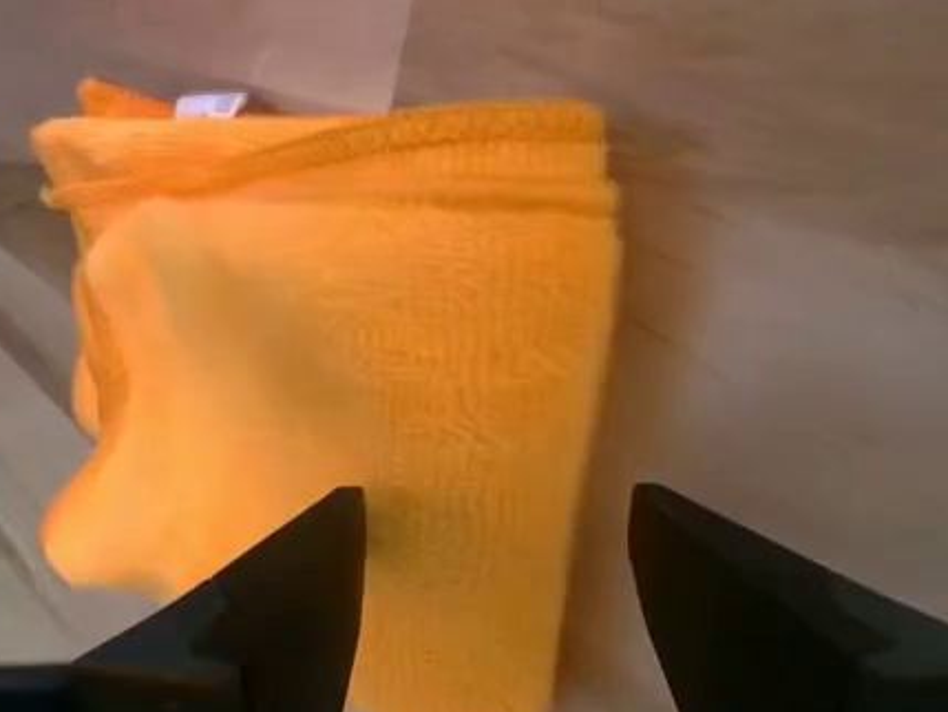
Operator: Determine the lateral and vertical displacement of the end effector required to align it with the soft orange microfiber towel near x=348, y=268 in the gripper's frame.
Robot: 27 millimeters to the left, then 33 millimeters up
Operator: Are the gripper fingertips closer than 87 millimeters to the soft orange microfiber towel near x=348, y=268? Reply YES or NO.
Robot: YES
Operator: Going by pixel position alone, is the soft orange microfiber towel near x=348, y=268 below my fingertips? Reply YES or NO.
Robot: NO
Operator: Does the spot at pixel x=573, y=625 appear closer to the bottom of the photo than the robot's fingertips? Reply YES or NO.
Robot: YES
